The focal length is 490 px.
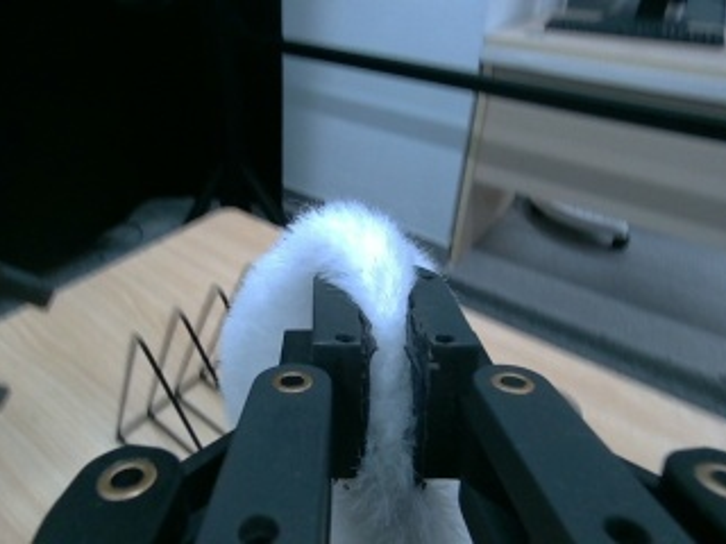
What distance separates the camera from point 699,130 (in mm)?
881

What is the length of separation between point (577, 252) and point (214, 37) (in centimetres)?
139.3

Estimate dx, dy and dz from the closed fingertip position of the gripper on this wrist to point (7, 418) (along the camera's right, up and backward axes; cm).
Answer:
(-33.4, -13.1, -32.6)

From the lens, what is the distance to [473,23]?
1.275 metres

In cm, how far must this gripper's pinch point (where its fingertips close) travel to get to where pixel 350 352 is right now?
3.5

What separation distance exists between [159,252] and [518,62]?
103.2cm

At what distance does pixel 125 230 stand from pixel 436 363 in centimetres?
202.7

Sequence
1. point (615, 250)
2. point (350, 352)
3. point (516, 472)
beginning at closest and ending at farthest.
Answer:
point (516, 472) → point (350, 352) → point (615, 250)

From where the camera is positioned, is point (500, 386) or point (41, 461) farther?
point (41, 461)

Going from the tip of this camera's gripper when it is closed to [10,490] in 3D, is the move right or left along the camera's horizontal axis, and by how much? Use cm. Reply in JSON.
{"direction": "left", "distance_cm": 29.0}

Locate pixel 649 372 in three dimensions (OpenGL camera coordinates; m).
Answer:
(0.756, -0.267, -1.344)

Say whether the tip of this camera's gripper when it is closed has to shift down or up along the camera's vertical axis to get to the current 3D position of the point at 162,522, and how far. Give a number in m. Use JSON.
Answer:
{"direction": "down", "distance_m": 0.019}

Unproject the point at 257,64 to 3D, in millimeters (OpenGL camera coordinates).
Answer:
(-314, 618, -1445)

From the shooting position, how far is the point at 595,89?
1203 millimetres

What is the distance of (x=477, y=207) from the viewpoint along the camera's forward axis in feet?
5.556

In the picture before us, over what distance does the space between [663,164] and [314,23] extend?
1059 millimetres

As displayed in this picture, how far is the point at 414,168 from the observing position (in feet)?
5.310

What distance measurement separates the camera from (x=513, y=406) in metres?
0.065

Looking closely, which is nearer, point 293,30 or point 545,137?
point 545,137

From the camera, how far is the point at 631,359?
1380 mm

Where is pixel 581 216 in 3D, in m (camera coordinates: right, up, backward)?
(0.777, 0.198, -1.802)

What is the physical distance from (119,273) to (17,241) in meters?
1.140

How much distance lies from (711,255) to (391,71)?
1415mm

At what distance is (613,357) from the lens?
4.551 ft

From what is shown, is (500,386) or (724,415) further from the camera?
(724,415)

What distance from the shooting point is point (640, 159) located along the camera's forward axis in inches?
49.97

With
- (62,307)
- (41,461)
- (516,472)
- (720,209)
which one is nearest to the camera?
(516,472)
